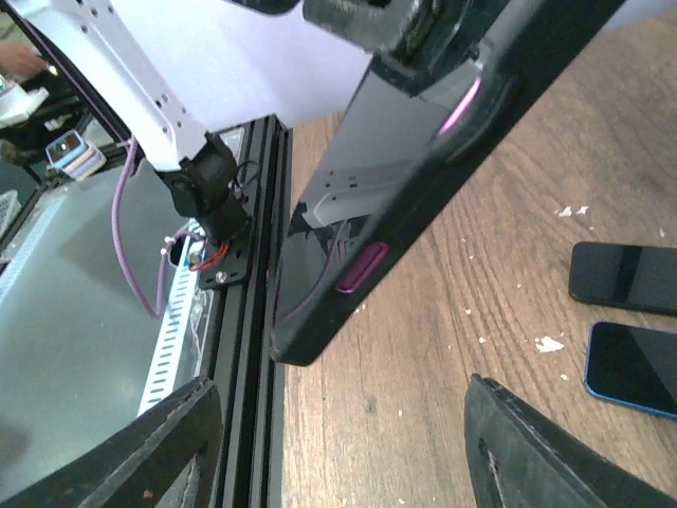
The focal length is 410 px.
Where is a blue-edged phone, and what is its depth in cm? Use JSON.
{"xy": [69, 147], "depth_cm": 86.8}
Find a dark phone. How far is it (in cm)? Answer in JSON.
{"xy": [630, 370], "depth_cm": 32.7}
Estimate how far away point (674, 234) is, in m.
0.40
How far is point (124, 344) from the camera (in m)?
0.52
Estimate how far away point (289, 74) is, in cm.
74.1
